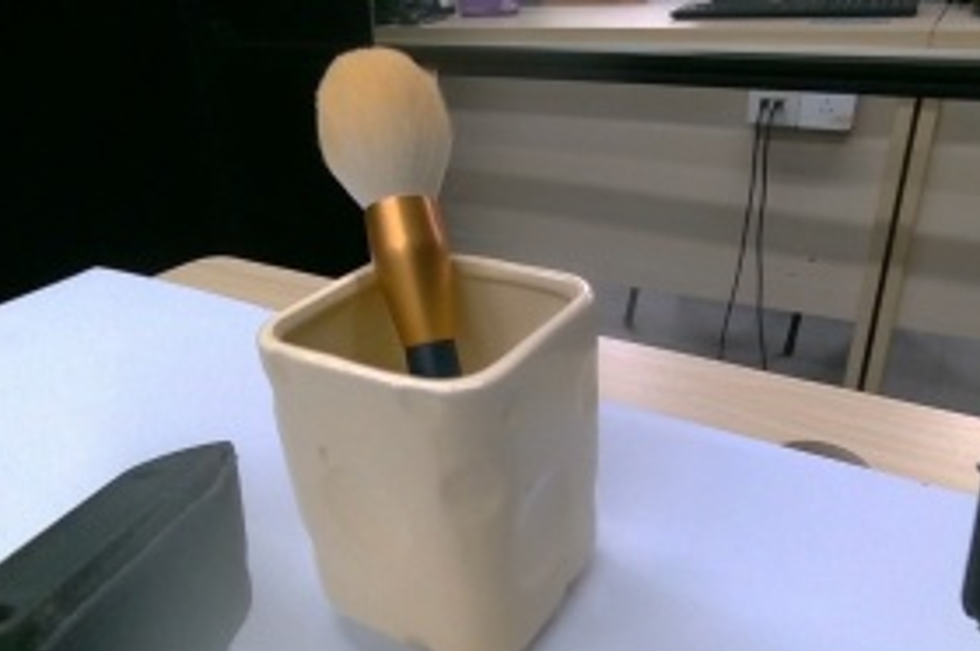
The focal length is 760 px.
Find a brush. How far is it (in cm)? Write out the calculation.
Location: (383, 110)
Endpoints: (377, 47), (403, 343)
Size in pixels = √((403 - 377)² + (343 - 47)²) = 297 px
True size ≈ 9.1 cm
Distance = focal length × true size / size in pixels = 760 × 9.1 / 297 = 23.3 cm
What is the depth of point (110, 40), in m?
1.302
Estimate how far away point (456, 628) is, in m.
0.228
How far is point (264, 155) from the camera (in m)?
1.397
